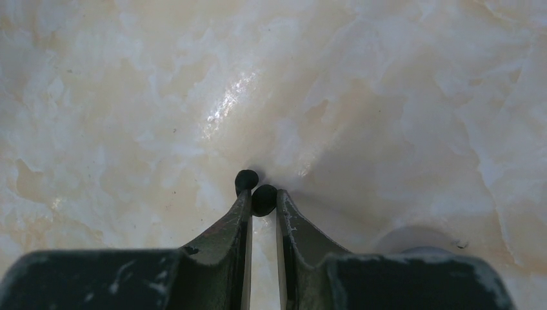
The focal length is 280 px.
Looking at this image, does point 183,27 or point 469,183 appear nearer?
point 469,183

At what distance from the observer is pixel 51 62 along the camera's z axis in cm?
20.3

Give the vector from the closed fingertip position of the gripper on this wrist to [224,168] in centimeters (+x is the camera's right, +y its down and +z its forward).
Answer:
(-2.5, -1.4, 1.5)

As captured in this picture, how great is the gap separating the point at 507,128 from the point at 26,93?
1.015ft

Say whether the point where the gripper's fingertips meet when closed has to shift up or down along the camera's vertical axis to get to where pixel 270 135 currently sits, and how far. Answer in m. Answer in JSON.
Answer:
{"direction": "up", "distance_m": 0.032}

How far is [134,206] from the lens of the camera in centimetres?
18.7

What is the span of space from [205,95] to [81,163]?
0.11m

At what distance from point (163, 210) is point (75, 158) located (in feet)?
0.27

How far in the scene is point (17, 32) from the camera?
212 mm

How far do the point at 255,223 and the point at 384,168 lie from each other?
3.00 inches

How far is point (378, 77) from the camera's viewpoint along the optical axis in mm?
136

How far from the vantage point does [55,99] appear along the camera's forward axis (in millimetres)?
204

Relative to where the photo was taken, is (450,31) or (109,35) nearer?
(450,31)

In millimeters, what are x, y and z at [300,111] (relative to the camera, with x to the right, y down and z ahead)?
(14, -24, 148)

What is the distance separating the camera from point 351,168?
0.14 m

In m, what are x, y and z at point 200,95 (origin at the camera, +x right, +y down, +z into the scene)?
(-0.043, -0.037, 0.166)

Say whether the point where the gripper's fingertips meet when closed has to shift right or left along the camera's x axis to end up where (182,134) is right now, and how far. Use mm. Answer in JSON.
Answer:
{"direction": "left", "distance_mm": 52}

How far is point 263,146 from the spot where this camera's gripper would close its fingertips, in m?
0.03

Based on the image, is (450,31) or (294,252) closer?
(294,252)

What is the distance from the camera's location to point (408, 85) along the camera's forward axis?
132 millimetres

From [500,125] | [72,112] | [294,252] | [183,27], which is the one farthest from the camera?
[72,112]

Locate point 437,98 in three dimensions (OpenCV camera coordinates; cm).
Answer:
(7.6, -2.7, 12.8)

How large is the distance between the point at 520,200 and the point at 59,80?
287 millimetres

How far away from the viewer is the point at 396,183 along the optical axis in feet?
0.45

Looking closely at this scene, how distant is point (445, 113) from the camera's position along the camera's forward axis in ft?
0.42

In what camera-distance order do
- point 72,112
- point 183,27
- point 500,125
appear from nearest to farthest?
point 500,125
point 183,27
point 72,112
